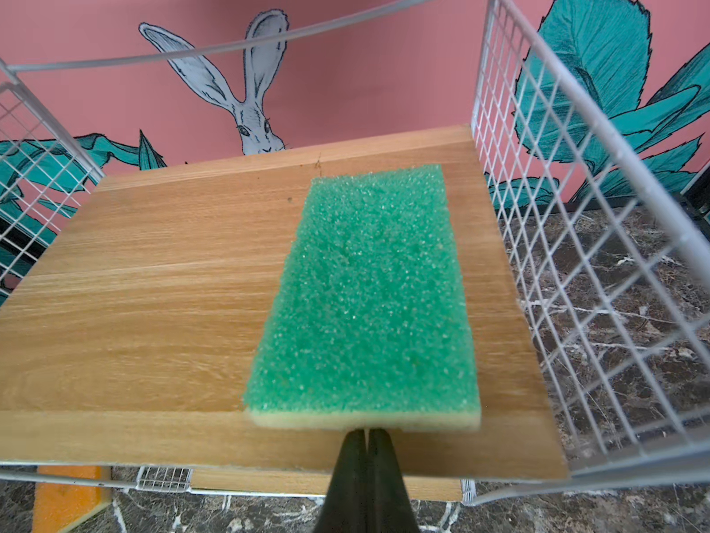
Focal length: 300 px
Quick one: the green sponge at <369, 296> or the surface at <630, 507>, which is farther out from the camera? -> The surface at <630, 507>, it's more distant.
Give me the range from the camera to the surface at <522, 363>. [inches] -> About 4 in.
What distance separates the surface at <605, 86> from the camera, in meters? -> Looks like 0.37 m.
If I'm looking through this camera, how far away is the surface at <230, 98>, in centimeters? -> The camera is 40 cm from the surface at <230, 98>.
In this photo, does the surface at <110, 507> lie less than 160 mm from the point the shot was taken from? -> nope
